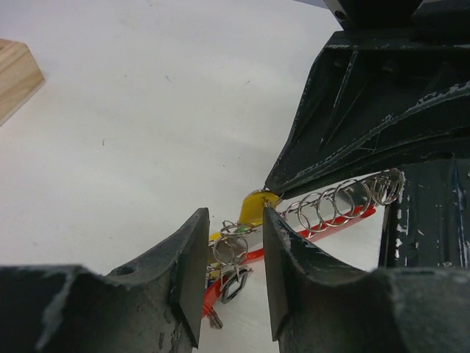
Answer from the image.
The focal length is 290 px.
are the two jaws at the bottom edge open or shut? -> They're partly open, with a gap showing between the tips.
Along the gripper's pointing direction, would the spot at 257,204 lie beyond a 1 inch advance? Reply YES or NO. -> NO
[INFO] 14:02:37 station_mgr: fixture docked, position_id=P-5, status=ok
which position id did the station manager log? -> The logged position id is P-5.
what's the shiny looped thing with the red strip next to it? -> It looks like a row of coiled or linked metal loops, but I can't tell exactly what it's part of.
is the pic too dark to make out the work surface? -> No, the pale surface is lit well enough to see clearly.
